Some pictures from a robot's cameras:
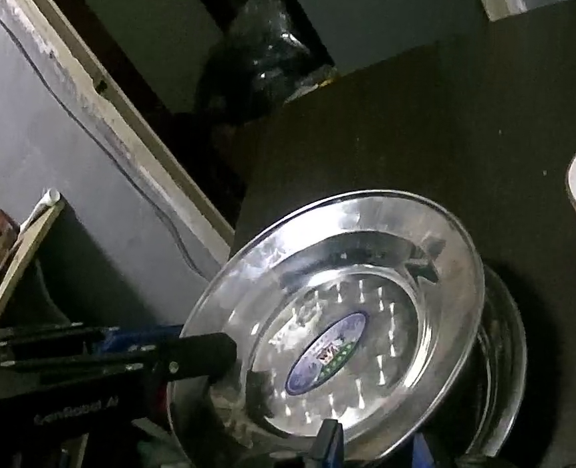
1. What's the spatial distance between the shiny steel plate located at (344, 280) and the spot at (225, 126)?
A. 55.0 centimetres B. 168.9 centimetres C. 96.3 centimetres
B
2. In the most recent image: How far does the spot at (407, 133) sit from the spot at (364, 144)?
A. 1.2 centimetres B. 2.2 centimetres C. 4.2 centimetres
C
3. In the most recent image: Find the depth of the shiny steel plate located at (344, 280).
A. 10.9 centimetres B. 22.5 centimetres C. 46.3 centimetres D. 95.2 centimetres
B
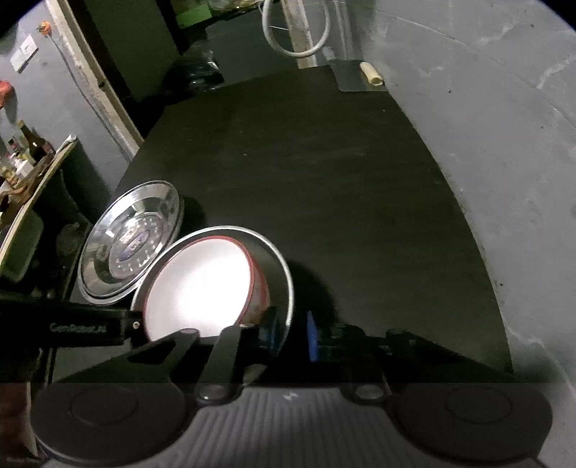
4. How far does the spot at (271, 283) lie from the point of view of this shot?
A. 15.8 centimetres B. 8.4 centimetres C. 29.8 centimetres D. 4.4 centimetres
A
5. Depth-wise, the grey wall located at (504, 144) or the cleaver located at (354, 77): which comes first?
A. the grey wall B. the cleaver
A
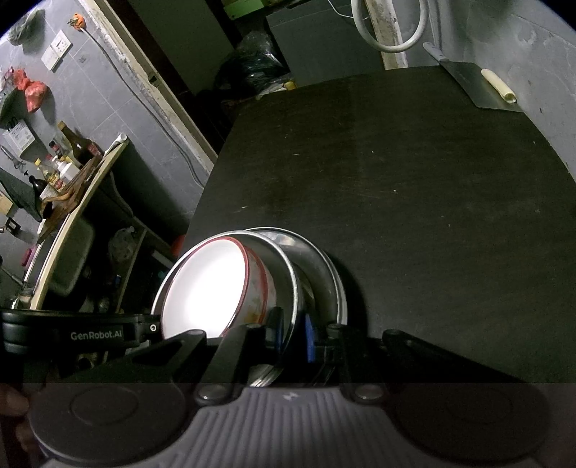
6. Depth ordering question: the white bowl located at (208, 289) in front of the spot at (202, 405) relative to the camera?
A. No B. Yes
A
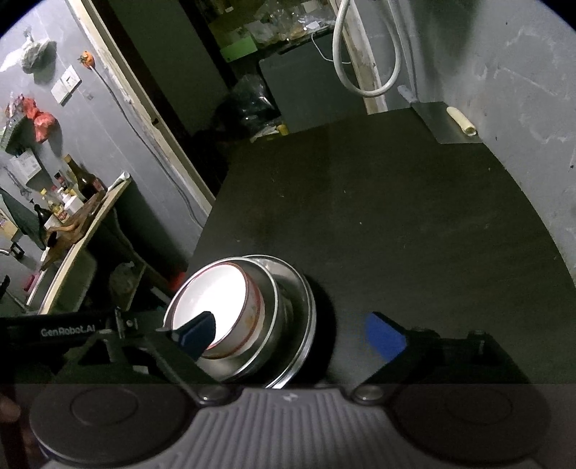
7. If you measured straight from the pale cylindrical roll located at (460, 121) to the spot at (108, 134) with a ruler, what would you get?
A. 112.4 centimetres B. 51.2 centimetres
A
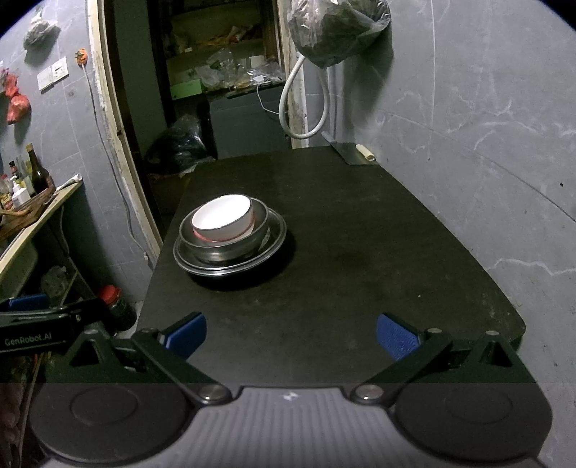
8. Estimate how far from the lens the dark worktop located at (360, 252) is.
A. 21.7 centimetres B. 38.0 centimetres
B
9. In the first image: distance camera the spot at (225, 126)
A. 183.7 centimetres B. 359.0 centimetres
A
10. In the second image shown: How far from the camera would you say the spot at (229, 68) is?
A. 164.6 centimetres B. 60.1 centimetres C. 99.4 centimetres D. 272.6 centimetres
C
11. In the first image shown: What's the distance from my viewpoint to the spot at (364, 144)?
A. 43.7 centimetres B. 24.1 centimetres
A
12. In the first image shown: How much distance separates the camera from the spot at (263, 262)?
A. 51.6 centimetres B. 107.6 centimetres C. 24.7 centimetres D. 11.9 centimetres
C
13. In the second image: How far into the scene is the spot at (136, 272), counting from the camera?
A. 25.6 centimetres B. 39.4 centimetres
A
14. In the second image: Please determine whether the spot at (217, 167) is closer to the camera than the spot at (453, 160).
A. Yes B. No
B
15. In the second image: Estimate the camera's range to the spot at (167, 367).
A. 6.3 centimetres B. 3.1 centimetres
A
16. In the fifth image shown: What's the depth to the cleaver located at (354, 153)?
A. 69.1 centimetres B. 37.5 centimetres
A
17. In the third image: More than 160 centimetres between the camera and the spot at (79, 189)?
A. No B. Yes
A
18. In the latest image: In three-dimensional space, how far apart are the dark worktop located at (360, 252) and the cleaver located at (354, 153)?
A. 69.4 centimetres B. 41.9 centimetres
B
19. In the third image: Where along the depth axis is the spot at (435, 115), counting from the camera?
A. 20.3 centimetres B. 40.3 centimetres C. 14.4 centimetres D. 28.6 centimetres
D
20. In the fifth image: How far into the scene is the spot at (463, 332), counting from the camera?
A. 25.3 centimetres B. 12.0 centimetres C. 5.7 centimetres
A
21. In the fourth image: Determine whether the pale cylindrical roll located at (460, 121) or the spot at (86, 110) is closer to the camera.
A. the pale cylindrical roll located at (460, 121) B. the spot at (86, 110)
A
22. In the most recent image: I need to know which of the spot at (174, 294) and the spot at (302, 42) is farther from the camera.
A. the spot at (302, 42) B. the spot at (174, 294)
A
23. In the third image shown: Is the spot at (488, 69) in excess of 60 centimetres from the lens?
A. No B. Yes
A
